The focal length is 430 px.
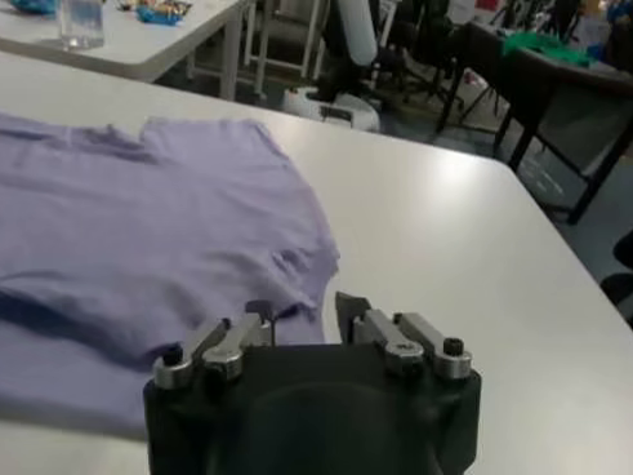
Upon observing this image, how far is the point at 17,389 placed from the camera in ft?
0.744

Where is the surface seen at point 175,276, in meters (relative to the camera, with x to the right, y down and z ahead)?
(-0.105, 0.029, 0.317)

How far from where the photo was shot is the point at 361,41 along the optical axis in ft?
7.014

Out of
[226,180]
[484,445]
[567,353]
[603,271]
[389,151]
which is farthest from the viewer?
[603,271]

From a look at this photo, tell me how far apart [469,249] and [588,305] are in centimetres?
11.7

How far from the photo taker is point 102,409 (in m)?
0.227

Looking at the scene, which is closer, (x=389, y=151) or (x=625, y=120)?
(x=389, y=151)

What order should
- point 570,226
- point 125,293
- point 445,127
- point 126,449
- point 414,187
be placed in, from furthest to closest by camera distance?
1. point 445,127
2. point 570,226
3. point 414,187
4. point 125,293
5. point 126,449

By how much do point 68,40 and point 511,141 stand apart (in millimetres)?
3370

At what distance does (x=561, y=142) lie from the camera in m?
2.422

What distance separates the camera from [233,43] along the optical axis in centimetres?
177.0

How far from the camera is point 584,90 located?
2.034 metres

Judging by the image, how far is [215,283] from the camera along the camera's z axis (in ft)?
1.046

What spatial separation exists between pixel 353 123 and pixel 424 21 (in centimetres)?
175.4

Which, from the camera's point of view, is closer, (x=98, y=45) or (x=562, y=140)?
(x=98, y=45)

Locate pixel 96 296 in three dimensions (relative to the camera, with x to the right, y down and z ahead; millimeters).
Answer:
(-147, 39, 282)

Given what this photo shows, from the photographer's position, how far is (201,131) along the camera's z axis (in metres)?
0.535

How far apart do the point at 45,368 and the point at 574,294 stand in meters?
0.434

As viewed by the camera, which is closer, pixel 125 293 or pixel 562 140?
pixel 125 293

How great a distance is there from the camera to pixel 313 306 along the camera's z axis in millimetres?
319

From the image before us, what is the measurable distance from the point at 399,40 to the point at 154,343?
150.91 inches

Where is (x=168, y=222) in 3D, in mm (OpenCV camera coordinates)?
(-129, -13, 372)

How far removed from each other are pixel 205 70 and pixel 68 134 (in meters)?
3.065
